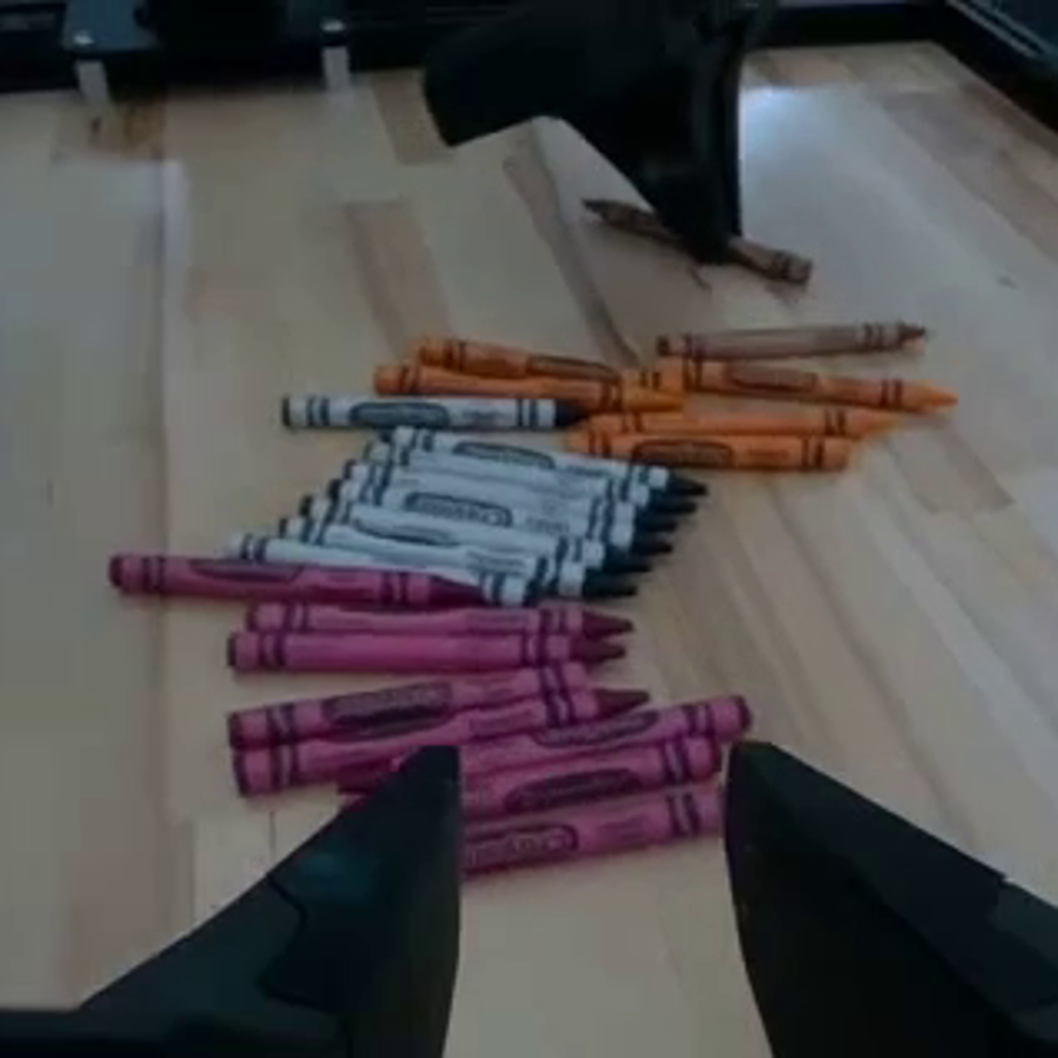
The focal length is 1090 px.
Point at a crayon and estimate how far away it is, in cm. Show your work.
Position in the image: (297, 763)
Opposite edges: (234, 775), (646, 698)
Apparent span = sqrt((646 - 234)^2 + (775 - 698)^2) = 419 px
Actual span: about 9.0 cm
Distance = focal length * actual span / apparent span = 1090 * 9.0 / 419 = 23.4 cm
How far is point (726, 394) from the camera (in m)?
0.332
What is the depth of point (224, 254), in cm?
38.3
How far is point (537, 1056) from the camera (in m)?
0.191
